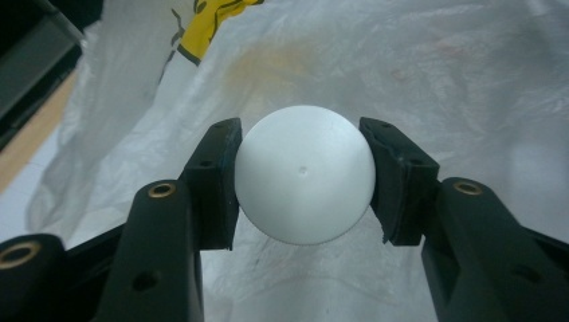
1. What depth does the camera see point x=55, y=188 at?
Around 0.274 metres.
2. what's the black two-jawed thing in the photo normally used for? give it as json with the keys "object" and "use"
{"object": "gripper", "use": "grasping and holding things"}
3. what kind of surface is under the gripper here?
it's a crinkled, whitish plastic sheet or bag.
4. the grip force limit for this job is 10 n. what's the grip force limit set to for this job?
the grip force limit is 10 n.
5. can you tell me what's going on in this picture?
a black two-fingered gripper has a round white object between its jaws, seen over some crumpled, pale plastic.
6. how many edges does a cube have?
a cube has 12 edges.
